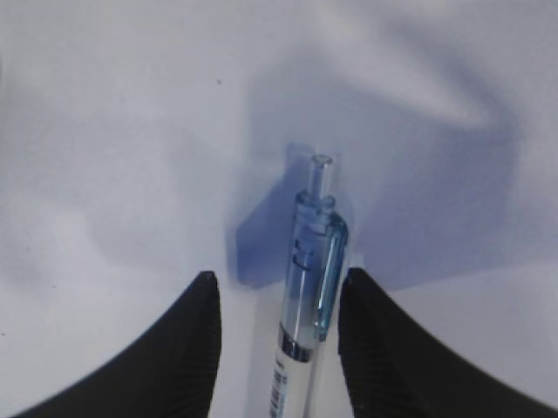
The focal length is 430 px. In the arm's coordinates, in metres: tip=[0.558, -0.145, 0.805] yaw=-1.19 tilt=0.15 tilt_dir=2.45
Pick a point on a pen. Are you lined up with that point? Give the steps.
Pen: pixel (309, 288)
Where the gripper would land: (279, 262)
Gap right in the image ≈ 0.009 m
Gap up in the image ≈ -0.001 m
Image right, in the arm's axes = (cos(yaw), sin(yaw)) = (cos(-1.19), sin(-1.19)) = (0.372, -0.928)
Image up, in the arm's axes = (-sin(yaw), cos(yaw)) = (0.928, 0.372)
Move = gap right × image right + gap up × image up = 0.009 × (0.372, -0.928) + (-0.001) × (0.928, 0.372) = (0.002, -0.009) m
Target = tip + move = (0.558, -0.145) + (0.002, -0.009) = (0.560, -0.154) m
Length of the move = √(0.002² + (-0.009)²) = 0.009 m
Lined up (within 0.02 m)? 0.009 < 0.02, so yes
